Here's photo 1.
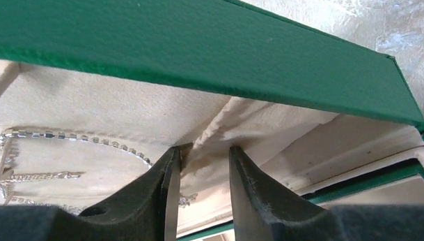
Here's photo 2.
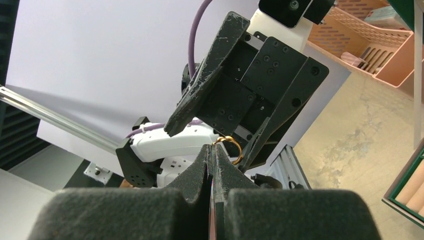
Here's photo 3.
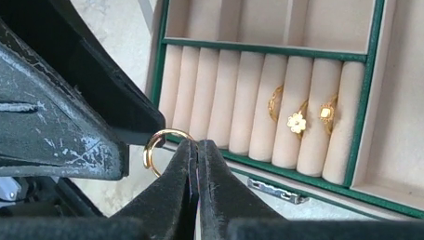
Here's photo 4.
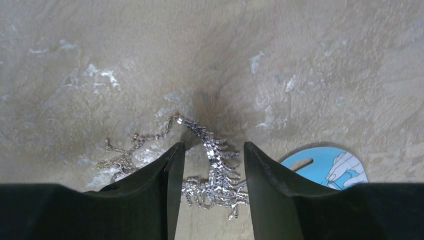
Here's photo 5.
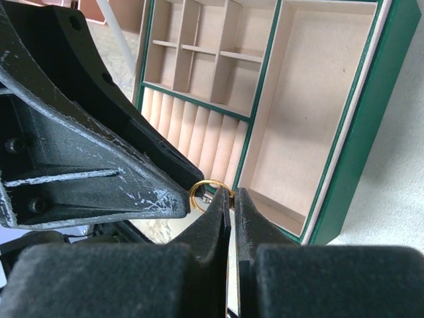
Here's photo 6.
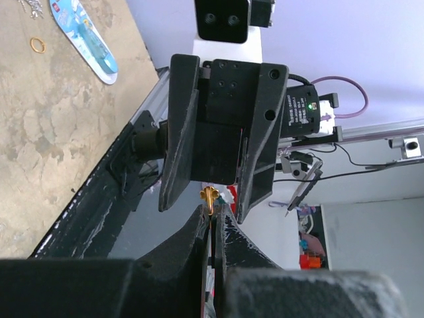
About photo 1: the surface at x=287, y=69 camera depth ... 7 centimeters
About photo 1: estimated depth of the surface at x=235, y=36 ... 7 centimeters
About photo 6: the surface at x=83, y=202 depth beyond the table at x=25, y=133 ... 7 centimeters
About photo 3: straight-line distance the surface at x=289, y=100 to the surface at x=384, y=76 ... 5 centimeters
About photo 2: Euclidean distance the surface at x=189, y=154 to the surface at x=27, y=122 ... 396 centimeters
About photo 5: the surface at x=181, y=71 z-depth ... 27 centimeters
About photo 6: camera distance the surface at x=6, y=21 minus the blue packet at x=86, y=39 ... -13 centimeters
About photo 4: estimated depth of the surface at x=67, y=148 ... 15 centimeters
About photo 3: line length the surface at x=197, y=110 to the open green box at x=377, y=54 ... 12 centimeters
